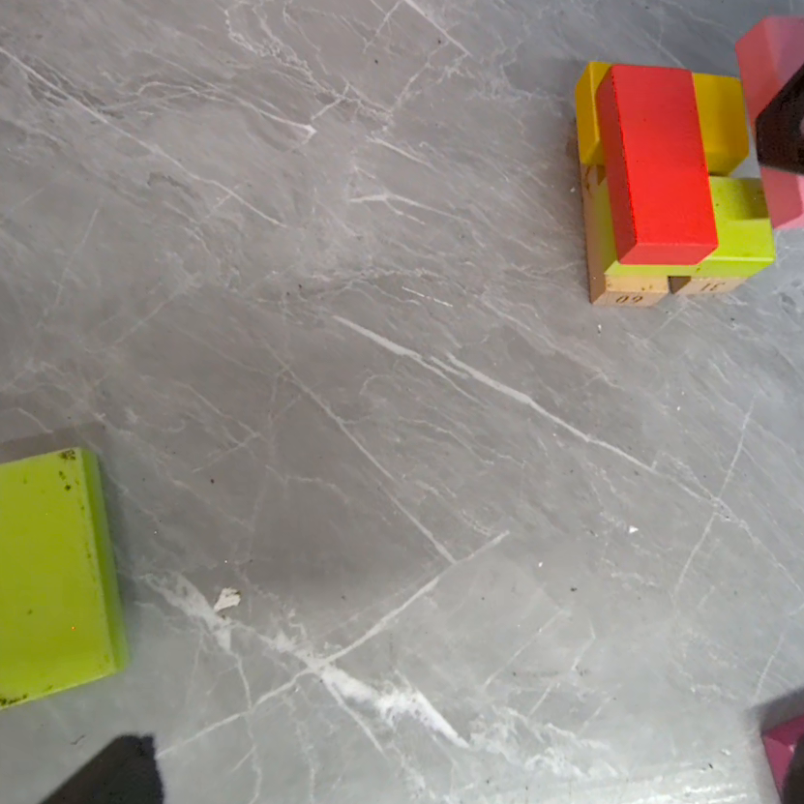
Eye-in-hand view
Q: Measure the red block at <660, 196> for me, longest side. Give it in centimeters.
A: It comes to about 6.2 cm.
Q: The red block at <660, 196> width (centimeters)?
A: It measures about 3.3 cm.
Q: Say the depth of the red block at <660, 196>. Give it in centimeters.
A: Its depth is about 20.8 cm.
